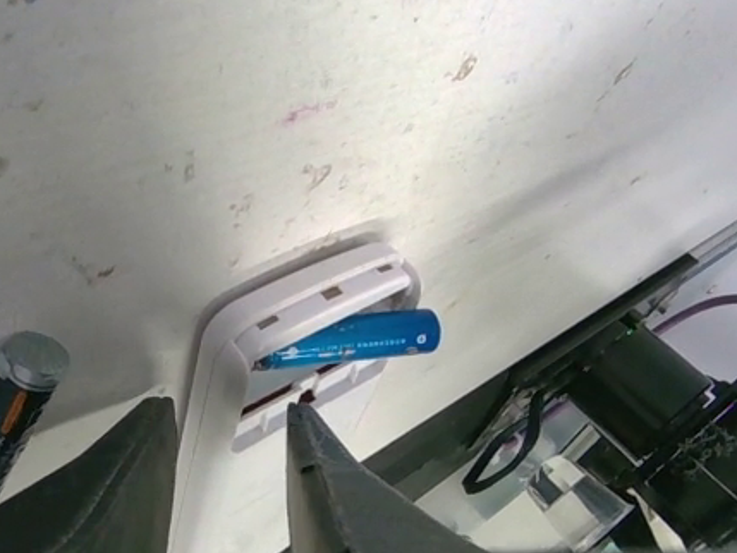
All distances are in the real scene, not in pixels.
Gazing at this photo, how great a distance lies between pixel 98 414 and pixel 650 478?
353mm

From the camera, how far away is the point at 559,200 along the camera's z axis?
25.1cm

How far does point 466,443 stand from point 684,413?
0.12 metres

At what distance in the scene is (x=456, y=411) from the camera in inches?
14.54

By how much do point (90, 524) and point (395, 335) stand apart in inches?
3.72

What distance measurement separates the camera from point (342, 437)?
20.8 cm

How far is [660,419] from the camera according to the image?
0.42 metres

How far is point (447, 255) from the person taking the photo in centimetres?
21.6

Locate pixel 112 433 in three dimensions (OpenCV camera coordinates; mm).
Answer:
(-41, 25, 114)

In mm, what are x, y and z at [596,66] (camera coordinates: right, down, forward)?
(55, -51, 197)

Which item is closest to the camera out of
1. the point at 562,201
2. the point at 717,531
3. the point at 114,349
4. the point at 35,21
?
the point at 35,21

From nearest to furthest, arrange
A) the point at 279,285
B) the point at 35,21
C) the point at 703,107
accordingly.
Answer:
the point at 35,21
the point at 279,285
the point at 703,107

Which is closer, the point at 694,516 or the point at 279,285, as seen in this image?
the point at 279,285

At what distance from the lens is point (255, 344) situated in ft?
0.47

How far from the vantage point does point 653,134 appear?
0.27 metres

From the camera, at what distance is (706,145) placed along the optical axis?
332mm

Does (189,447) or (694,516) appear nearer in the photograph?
(189,447)

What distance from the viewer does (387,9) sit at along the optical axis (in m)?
0.12

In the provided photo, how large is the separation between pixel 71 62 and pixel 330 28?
0.04 meters

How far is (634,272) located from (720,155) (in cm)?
8.4

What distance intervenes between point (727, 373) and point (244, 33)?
2.385 ft

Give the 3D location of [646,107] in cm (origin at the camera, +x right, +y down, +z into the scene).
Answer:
(8.3, -5.1, 24.6)

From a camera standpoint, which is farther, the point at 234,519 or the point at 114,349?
the point at 234,519
